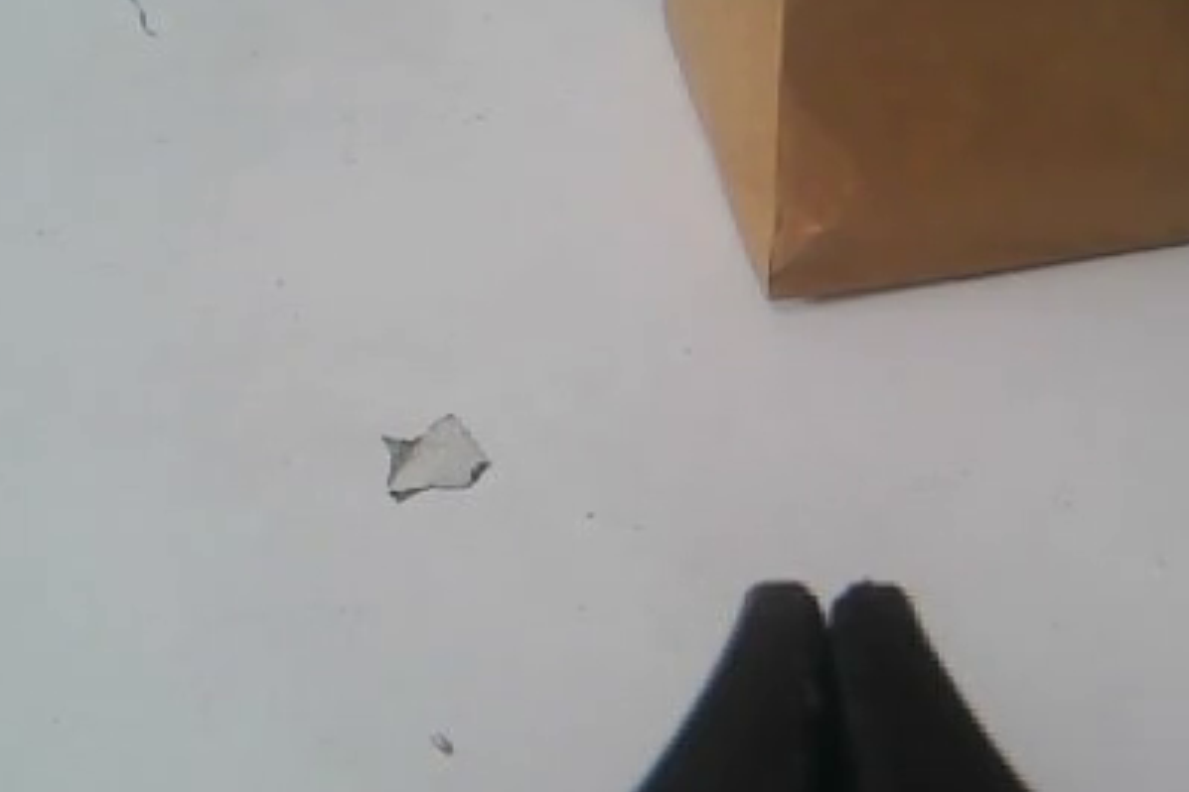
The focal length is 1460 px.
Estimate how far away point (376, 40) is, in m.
0.426
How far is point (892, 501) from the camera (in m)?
0.300
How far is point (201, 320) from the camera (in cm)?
33.7
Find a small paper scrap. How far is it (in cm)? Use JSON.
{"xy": [439, 460], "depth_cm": 30.6}
